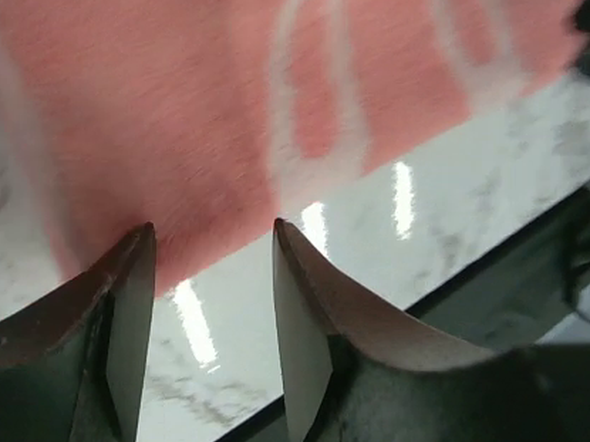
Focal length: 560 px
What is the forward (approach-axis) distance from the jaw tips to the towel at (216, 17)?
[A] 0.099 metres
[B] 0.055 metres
B
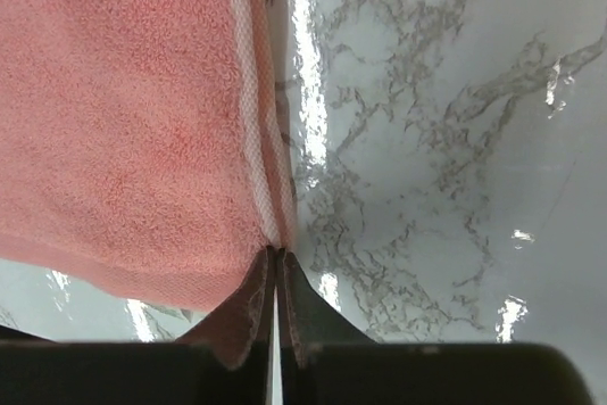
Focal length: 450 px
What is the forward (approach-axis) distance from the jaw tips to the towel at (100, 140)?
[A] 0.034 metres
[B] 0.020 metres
A
